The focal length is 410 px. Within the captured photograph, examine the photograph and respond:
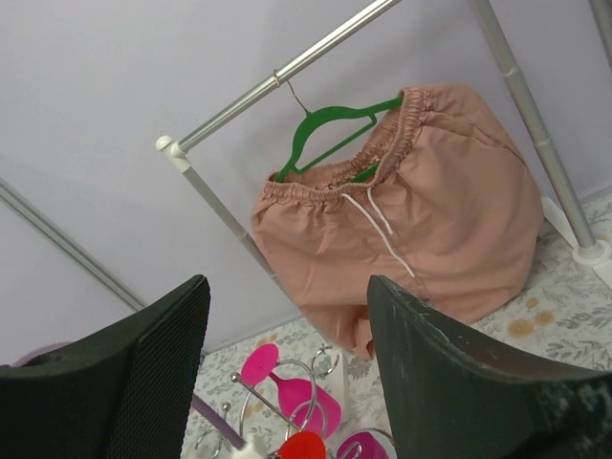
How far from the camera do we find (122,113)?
82.8 centimetres

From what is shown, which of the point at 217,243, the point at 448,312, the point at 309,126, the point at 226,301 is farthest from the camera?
the point at 226,301

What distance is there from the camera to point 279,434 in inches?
32.76

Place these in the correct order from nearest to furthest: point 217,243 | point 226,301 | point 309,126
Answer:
point 309,126 < point 217,243 < point 226,301

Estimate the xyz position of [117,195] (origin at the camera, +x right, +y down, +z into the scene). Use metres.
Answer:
(-0.443, -0.079, 0.951)

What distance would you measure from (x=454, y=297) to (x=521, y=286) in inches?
4.39

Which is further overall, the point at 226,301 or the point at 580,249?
the point at 226,301

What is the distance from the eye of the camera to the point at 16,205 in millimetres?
971

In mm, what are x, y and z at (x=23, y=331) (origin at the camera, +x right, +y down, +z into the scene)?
(-633, 228, 891)

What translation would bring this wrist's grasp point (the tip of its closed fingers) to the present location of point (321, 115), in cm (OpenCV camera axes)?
(2.9, -18.9, 46.6)

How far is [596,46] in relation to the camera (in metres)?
0.679

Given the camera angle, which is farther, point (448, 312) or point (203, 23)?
point (448, 312)

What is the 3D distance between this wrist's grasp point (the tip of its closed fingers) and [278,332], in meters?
0.987

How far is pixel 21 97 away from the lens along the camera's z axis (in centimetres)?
83.0

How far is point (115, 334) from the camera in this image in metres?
0.090

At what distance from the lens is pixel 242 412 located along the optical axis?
91.9cm

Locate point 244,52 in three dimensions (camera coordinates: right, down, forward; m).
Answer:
(-0.111, -0.316, 0.735)

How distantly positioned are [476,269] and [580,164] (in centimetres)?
31.0

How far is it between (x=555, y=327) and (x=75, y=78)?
38.18 inches

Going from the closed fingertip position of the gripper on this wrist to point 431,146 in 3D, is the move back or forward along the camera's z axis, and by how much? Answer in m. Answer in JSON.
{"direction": "forward", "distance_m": 0.448}

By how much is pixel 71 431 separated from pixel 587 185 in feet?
3.149

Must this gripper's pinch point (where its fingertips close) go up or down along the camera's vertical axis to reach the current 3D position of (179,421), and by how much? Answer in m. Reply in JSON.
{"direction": "down", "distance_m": 0.031}

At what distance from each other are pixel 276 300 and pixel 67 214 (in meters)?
0.570

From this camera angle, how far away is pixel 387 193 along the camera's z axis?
0.654 m

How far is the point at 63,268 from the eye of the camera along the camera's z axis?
103.0 centimetres

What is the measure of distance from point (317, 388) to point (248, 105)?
0.464 meters

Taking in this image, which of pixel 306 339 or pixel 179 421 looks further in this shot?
pixel 306 339
